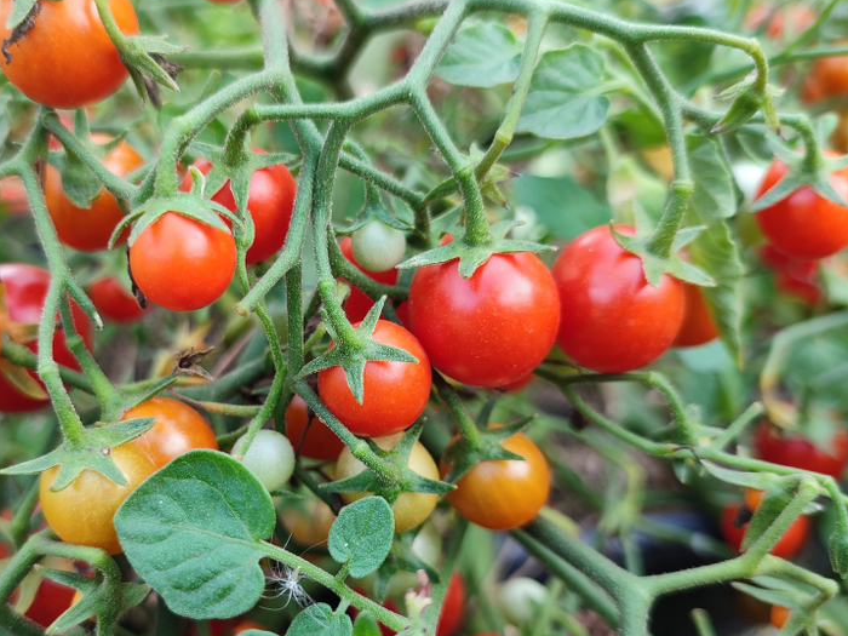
### Tell me how wide the red cherry tomato at [486, 318] is. (Unit: mm)
23mm

### For a two-finger grasp, how wide is the cherry tomato at [64, 44]? (Unit: mm)
22mm

